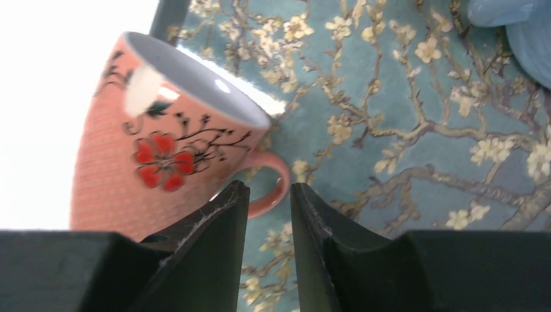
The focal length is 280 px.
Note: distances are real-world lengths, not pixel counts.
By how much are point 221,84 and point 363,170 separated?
0.11 m

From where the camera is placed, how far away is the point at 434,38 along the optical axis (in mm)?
174

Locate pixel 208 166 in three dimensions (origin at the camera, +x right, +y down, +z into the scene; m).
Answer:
(-0.028, 0.005, 0.123)

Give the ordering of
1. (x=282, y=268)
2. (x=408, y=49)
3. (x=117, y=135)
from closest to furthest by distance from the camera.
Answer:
(x=117, y=135), (x=408, y=49), (x=282, y=268)

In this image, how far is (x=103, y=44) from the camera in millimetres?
191

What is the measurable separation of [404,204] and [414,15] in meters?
0.12

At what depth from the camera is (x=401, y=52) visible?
0.18 m

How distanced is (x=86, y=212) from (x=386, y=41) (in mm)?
193

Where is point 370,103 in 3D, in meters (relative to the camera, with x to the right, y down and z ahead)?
(0.062, -0.033, 0.180)

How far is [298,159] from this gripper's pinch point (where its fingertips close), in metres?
0.04

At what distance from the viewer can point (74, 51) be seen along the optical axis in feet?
0.63

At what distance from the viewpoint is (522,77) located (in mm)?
174

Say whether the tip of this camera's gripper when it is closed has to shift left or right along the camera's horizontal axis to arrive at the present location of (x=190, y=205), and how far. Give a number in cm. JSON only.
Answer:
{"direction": "left", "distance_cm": 3.7}

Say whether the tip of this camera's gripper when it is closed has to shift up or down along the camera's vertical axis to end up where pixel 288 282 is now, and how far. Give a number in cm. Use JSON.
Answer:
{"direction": "down", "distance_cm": 7.2}

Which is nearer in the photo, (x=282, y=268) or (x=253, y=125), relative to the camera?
(x=253, y=125)

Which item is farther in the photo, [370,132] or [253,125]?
[370,132]

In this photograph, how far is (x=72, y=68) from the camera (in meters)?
0.19

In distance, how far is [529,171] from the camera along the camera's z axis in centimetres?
18.1

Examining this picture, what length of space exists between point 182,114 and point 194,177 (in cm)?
3.0

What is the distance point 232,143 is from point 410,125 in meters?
0.12

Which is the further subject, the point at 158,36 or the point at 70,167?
the point at 70,167

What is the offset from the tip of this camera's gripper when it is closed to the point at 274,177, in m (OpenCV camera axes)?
(0.003, -0.003, 0.040)

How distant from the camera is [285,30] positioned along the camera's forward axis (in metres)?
0.18

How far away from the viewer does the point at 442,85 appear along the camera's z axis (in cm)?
17.7

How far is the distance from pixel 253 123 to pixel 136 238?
0.08 meters

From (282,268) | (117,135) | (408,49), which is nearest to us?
(117,135)

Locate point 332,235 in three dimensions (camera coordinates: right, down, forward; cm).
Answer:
(1.6, 2.2, 7.8)
